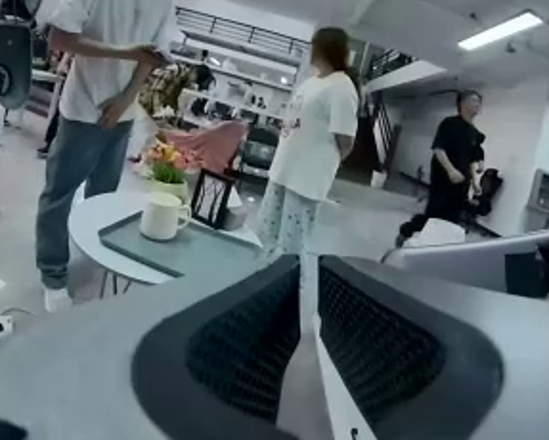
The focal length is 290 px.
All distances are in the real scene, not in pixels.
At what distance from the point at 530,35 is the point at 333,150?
128.78 inches

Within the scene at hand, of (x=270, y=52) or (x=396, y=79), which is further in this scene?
(x=396, y=79)

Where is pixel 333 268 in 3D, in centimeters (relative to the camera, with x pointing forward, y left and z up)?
(10.7, -2.1, -1.8)

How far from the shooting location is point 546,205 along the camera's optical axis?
3.455 meters

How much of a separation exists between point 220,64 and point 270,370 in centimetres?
419.6

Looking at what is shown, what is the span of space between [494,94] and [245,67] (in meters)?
4.277

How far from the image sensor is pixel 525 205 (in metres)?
3.516

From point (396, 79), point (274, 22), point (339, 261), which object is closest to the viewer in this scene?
point (339, 261)

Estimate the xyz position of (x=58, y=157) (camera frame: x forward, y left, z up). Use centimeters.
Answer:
(98.7, 83.1, 17.8)

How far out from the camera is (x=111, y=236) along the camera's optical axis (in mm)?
634

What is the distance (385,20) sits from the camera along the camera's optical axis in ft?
10.432

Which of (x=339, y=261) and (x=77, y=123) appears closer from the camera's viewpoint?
(x=339, y=261)

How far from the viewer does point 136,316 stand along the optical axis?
8.0 cm

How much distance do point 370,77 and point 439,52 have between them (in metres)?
1.439

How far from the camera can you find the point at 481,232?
4.157m

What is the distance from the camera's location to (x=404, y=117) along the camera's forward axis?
198.45 inches

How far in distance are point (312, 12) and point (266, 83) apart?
1373 millimetres

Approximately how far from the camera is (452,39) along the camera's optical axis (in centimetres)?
302.7

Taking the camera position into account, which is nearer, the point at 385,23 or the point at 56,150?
the point at 56,150

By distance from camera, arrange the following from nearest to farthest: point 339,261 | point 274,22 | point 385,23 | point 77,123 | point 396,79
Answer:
point 339,261
point 77,123
point 385,23
point 274,22
point 396,79

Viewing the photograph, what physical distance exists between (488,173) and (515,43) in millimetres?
2269

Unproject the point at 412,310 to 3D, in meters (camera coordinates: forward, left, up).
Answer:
(0.073, -0.035, -0.025)

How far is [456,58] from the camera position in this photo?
11.416 feet
